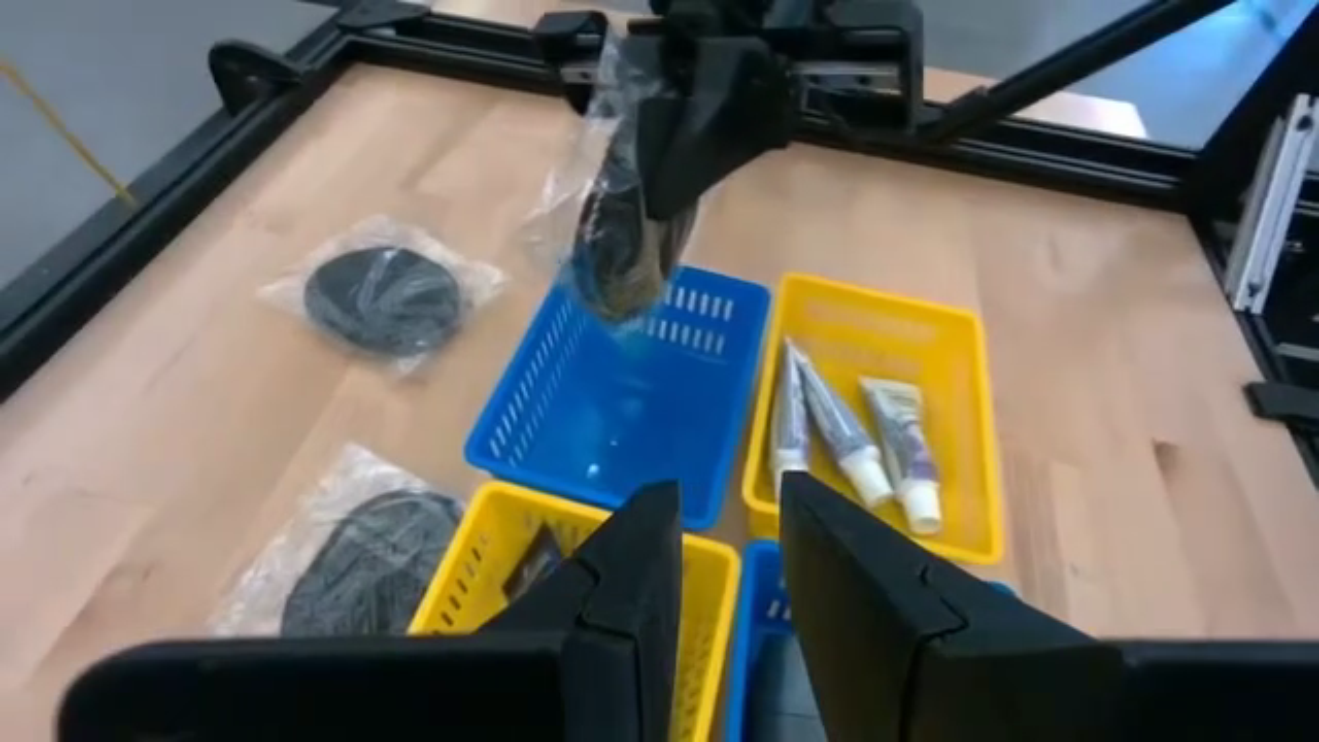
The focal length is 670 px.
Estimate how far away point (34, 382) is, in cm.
35.6
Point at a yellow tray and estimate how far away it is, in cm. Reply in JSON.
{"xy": [872, 332], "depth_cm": 38.0}
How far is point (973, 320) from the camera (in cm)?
36.0
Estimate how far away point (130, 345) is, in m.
0.376
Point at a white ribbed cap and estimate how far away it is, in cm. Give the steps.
Location: (862, 470)
Endpoints: (854, 451), (883, 499)
Apparent size = sqrt((883 - 854)**2 + (499 - 451)**2) = 56 px
True size ~ 2.7 cm
Distance from the camera = focal length * true size / apparent size = 670 * 2.7 / 56 = 32.3 cm
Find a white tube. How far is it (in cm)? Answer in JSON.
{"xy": [895, 400], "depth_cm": 37.5}
